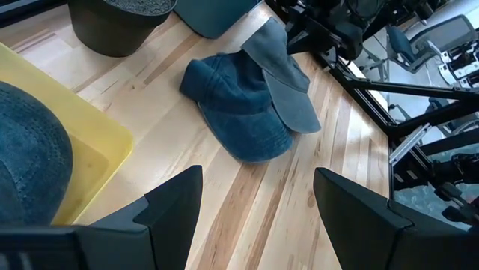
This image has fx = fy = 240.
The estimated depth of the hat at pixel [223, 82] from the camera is 34.7 centimeters.
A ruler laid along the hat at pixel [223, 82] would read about 19.2 centimeters.
